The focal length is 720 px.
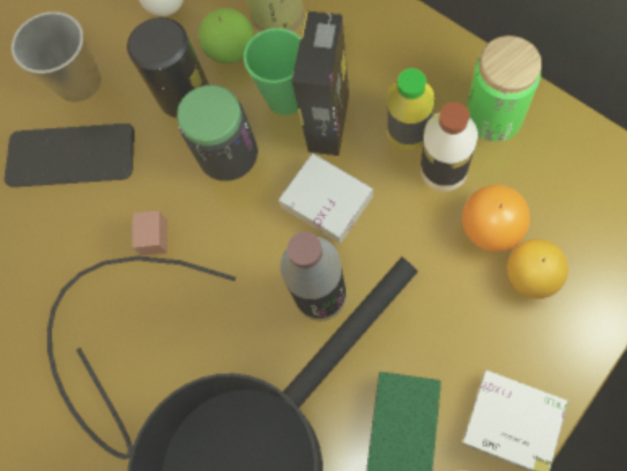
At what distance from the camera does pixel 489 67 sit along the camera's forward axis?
2.390 ft

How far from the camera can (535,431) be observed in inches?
28.08

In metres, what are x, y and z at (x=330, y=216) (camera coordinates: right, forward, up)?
(0.019, 0.802, 0.021)

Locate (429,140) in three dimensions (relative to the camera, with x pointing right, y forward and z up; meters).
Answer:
(0.121, 0.741, 0.099)

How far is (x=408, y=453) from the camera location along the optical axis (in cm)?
72.0

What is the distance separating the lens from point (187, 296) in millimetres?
817

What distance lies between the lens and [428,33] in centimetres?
89.4

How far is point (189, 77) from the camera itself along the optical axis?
0.814 meters

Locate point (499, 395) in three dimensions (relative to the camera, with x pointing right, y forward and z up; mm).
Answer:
(187, 727, -160)

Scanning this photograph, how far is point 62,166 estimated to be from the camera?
87.2cm

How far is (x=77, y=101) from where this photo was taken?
90.6 centimetres

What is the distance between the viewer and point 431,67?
87.9 cm

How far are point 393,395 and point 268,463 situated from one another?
0.143 meters
